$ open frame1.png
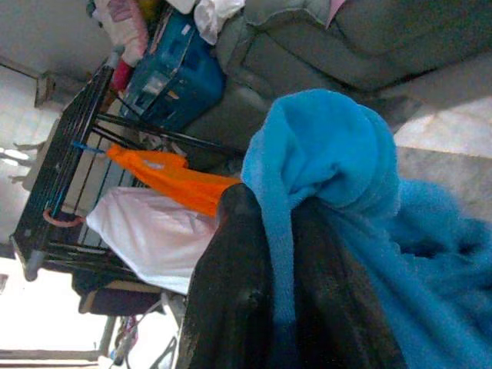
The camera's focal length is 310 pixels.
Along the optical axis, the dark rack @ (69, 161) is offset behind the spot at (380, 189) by 61.2 cm.
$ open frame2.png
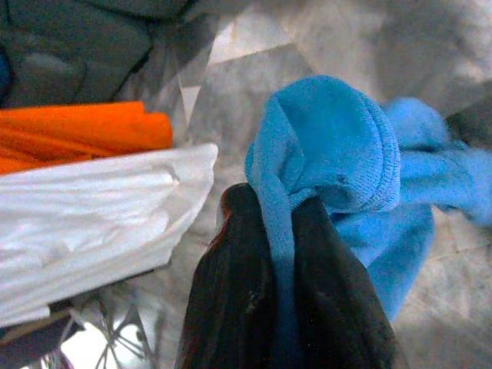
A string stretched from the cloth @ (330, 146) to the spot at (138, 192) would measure 66.5 cm.
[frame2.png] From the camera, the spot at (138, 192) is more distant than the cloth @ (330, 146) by 60.9 cm.
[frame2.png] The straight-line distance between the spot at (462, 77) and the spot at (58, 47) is 108.6 cm.
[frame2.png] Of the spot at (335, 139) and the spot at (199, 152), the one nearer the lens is the spot at (335, 139).
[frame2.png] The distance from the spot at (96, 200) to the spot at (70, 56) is 62.2 cm.
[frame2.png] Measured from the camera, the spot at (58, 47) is 94.3 cm away.
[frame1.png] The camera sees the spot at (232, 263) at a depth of 5.9 cm.
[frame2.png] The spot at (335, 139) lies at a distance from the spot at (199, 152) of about 76.9 cm.
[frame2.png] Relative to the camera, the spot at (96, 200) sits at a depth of 63.3 cm.
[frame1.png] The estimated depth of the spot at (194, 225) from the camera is 72.3 cm.
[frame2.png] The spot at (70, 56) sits 98.4 cm from the camera.
